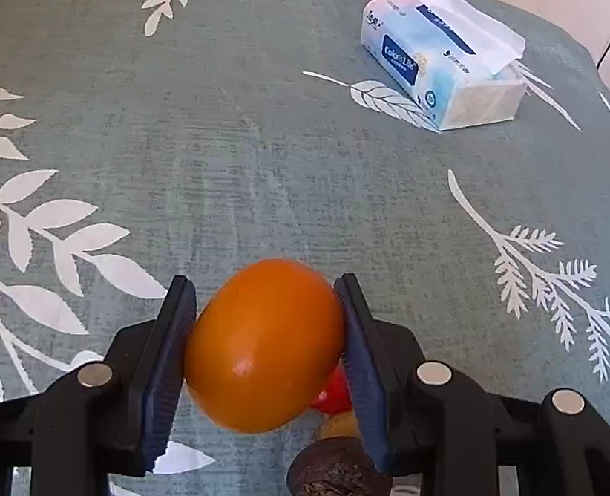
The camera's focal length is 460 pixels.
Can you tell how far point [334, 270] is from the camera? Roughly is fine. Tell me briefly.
I'd say 0.23 m.
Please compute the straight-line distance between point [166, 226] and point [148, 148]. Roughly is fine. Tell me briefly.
Roughly 0.06 m in a straight line.
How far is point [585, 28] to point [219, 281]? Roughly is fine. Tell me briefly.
Roughly 1.43 m.
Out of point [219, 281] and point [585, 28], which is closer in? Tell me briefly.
Point [219, 281], it seems.
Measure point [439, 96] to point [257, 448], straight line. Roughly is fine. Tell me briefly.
I'd say 0.26 m.
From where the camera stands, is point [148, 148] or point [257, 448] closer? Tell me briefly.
Point [257, 448], I think.
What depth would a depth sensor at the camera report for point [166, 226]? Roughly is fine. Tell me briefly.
It's roughly 0.23 m from the lens.
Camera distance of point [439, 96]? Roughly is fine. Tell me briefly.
Close to 0.30 m.
